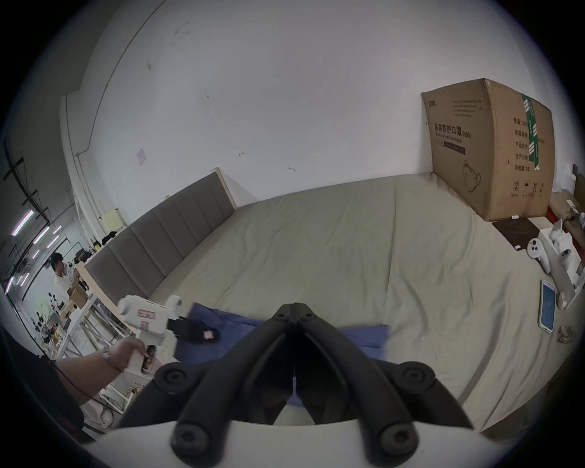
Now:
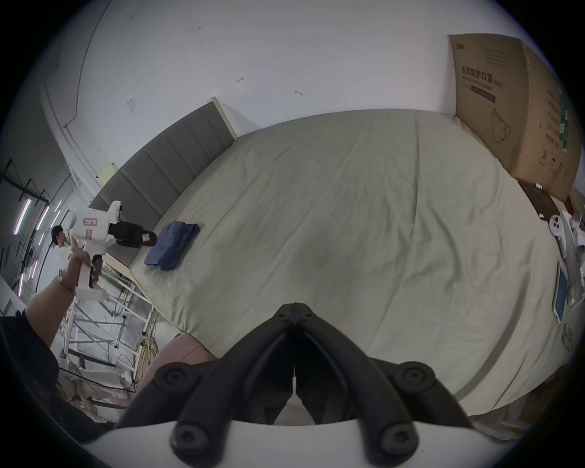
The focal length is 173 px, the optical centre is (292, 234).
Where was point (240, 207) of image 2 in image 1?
[241, 281]
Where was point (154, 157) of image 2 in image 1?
[161, 220]
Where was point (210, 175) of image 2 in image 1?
[213, 244]
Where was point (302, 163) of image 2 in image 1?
[294, 242]
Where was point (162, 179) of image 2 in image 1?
[168, 243]
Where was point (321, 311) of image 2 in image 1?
hidden
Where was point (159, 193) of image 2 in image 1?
[165, 255]
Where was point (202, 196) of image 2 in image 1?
[206, 265]
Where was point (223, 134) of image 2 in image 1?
[224, 204]
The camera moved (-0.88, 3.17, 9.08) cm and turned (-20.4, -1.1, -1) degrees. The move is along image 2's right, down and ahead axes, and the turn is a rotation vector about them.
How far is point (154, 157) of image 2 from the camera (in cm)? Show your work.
Match in image 1: (161, 220)
Lens distortion: too large to triangulate
Depth by eye ≈ 64.5 cm
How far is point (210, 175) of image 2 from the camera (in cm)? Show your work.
Match in image 1: (213, 244)
Lens distortion: too large to triangulate
Depth by eye ≈ 80.0 cm
